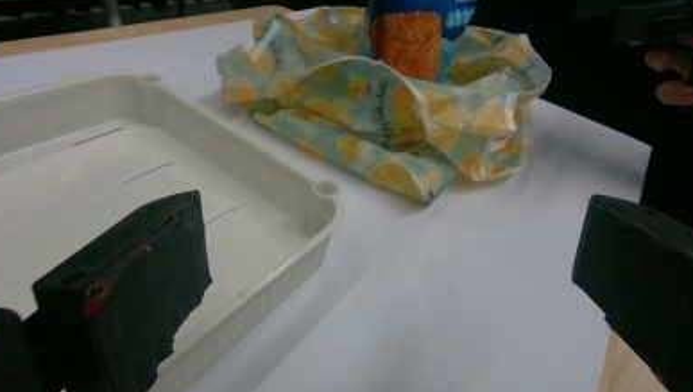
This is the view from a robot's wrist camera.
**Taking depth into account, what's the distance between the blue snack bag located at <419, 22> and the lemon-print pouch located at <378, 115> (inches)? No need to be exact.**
3 inches

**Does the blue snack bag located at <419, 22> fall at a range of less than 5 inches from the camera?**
no

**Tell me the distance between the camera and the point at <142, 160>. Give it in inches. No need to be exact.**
11 inches

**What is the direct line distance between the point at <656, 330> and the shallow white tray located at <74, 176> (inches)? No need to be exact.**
12 inches

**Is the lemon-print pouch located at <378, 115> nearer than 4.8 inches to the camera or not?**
no

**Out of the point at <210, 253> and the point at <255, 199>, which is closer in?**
the point at <210, 253>

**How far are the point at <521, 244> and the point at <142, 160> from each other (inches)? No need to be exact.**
11 inches

